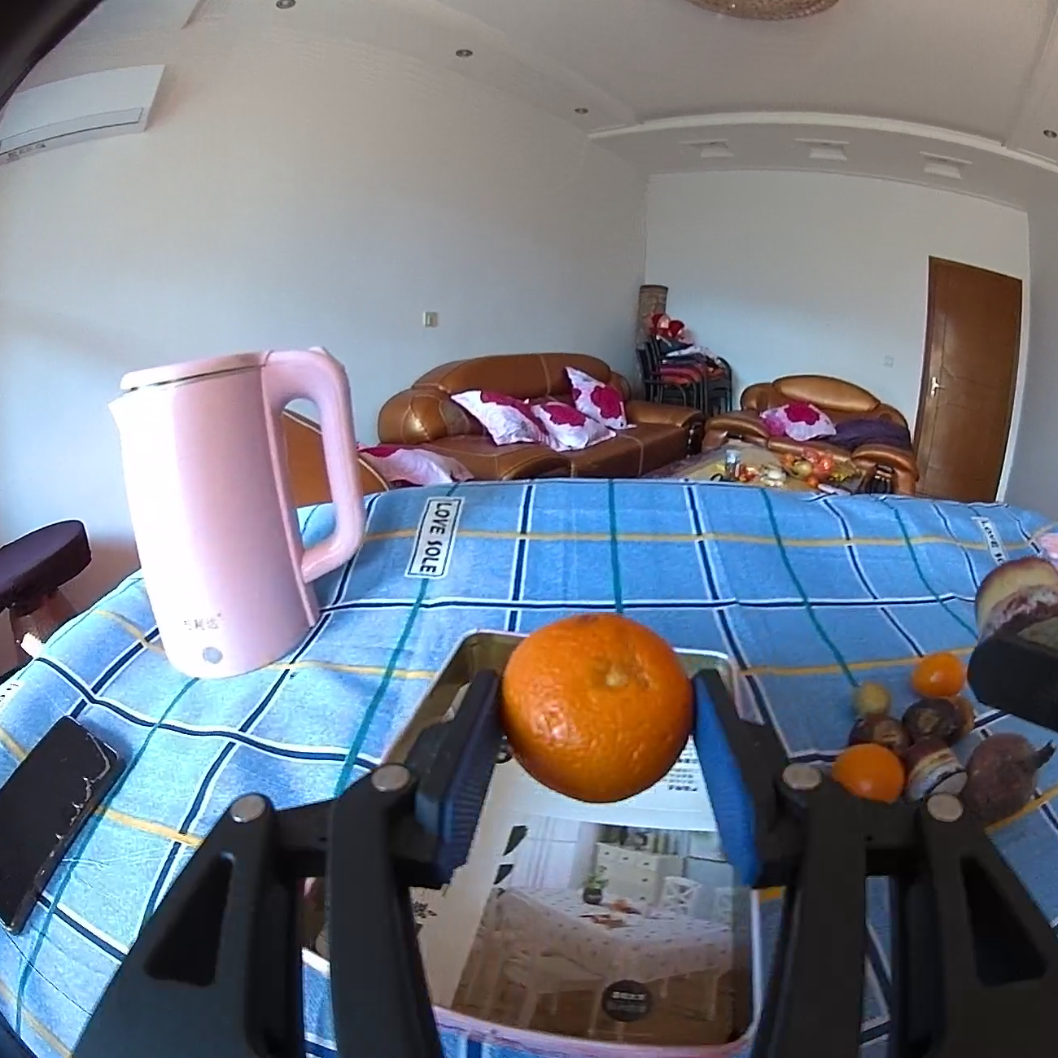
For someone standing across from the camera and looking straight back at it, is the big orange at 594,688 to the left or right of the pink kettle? left
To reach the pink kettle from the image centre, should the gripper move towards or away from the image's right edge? away from
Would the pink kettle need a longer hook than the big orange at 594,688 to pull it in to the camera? yes
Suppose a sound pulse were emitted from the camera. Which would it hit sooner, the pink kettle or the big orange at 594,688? the big orange
